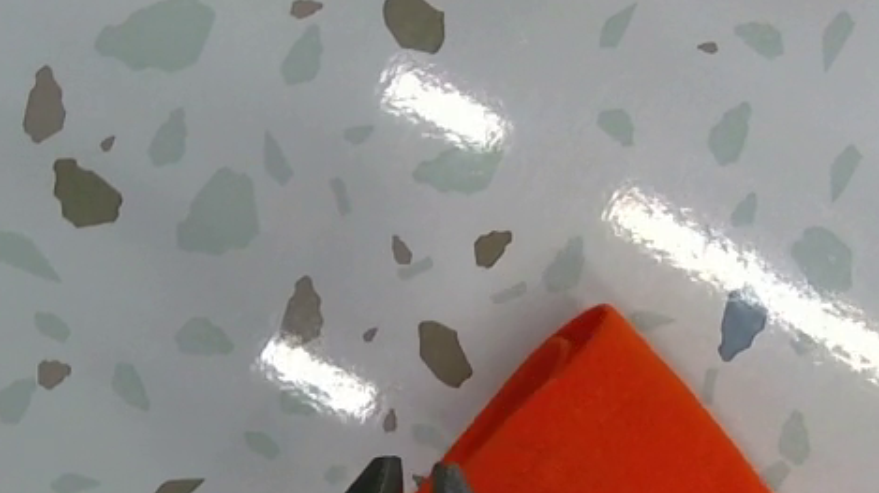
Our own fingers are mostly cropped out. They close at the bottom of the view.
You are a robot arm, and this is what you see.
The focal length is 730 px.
- Left of the end effector or right of it, where's the cloth located at [600, 469]?
= right
